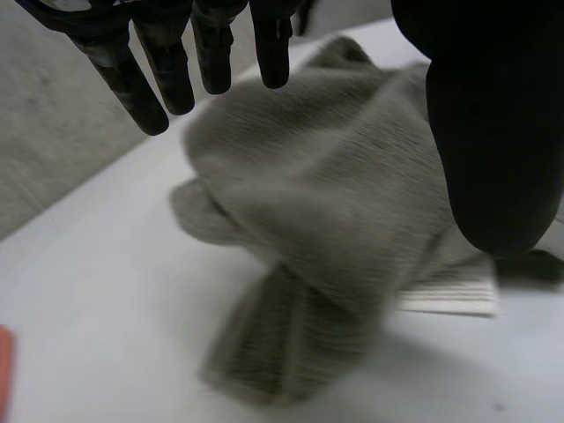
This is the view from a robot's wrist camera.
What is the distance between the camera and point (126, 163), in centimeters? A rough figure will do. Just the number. 63
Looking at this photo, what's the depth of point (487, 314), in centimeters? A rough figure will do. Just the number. 18
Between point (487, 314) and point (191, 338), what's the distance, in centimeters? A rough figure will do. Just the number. 19
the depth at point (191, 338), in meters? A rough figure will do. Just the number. 0.25
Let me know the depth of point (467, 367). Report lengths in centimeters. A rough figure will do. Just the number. 17
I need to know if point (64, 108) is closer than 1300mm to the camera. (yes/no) yes
